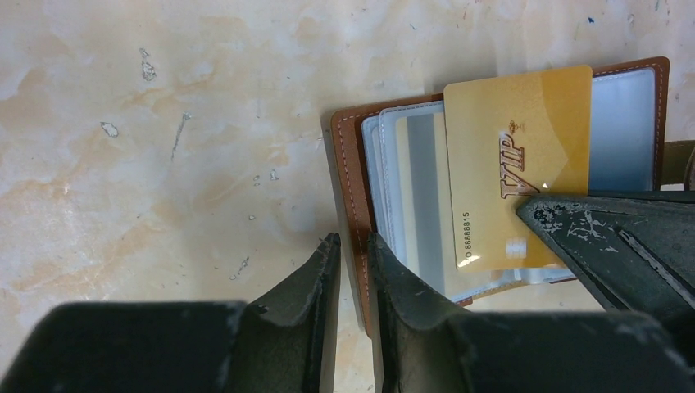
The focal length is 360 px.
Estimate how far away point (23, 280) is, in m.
0.12
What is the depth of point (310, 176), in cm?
14.5
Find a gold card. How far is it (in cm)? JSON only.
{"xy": [517, 115], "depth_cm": 14.3}
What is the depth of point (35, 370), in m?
0.03
